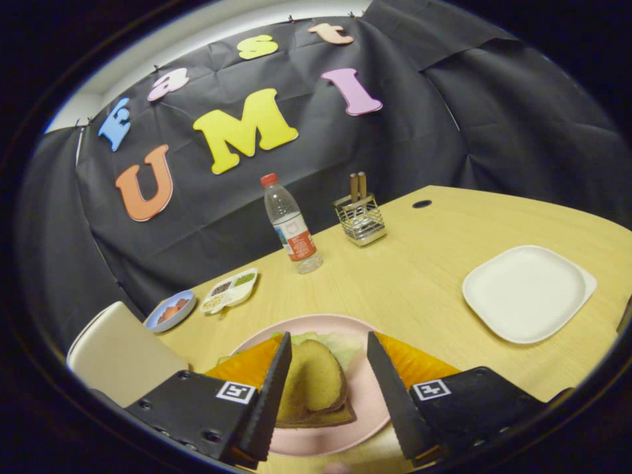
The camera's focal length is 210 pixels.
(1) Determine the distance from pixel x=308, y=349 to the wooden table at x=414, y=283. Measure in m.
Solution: Around 0.180 metres
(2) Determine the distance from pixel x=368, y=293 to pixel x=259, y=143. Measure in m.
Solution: Around 0.713 metres
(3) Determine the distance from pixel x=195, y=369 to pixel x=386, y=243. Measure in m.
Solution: Around 0.464 metres
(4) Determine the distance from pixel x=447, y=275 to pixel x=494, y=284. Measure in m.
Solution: Around 0.075 metres
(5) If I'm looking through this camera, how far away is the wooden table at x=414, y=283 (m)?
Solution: Around 0.264 metres
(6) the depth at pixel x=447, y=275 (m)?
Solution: Around 0.243 metres
